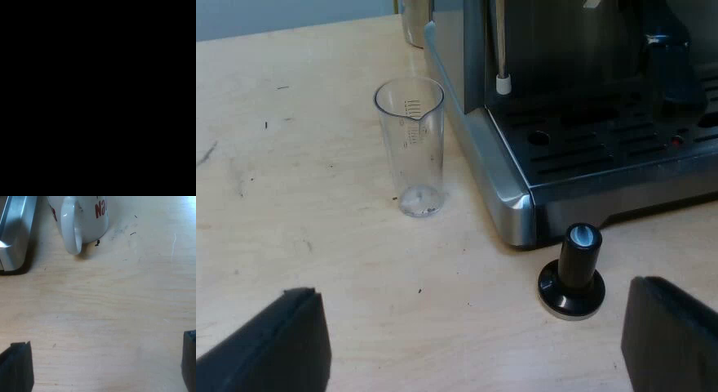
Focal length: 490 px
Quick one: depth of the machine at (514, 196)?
37.7 cm
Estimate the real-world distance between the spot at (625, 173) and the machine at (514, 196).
9.2 cm
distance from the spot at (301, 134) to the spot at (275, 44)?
19.4 cm
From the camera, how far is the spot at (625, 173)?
39.2 cm
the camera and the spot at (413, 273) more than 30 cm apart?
yes
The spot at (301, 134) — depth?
51.2 cm
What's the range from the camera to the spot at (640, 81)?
47.5 cm
